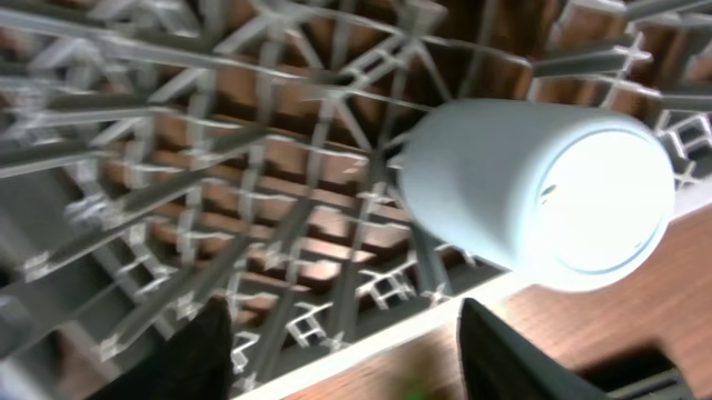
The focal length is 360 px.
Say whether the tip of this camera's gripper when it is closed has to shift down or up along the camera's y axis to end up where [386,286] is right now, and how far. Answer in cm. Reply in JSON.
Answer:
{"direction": "down", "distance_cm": 2.6}

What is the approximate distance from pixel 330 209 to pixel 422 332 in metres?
0.10

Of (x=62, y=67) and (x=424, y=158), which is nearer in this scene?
(x=424, y=158)

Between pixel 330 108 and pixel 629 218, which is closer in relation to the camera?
pixel 629 218

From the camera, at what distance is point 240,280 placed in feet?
0.84

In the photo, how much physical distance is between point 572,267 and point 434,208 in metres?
0.05

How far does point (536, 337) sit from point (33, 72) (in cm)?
38.2

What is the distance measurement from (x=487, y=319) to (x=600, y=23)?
0.20 m

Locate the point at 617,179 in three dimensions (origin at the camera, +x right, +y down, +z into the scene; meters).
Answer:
(0.077, -0.005, 0.104)

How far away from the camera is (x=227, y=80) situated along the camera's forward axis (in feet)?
0.74

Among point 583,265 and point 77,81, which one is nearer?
point 583,265

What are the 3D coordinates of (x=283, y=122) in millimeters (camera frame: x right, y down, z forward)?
(-44, -48, 231)

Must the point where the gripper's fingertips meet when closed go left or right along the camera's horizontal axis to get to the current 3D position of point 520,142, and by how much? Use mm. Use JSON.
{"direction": "right", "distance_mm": 51}

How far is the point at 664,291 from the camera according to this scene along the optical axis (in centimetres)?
24.9

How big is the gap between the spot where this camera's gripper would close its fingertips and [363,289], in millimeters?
157

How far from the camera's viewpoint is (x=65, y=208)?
248 mm

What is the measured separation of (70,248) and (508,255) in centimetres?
20.8

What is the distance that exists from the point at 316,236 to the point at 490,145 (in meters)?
0.16

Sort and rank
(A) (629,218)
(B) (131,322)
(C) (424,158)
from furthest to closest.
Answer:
(B) (131,322)
(C) (424,158)
(A) (629,218)

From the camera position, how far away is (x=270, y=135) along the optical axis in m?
0.22

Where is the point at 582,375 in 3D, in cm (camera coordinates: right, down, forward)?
(17.6, 13.6, 27.3)

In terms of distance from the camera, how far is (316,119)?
0.23m

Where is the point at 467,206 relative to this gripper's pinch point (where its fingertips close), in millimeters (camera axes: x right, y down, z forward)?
(40, -32, 29)

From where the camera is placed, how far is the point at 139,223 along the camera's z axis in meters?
0.25

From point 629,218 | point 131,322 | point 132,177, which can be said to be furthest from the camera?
point 132,177

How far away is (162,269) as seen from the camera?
0.26 metres

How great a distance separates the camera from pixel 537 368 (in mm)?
63
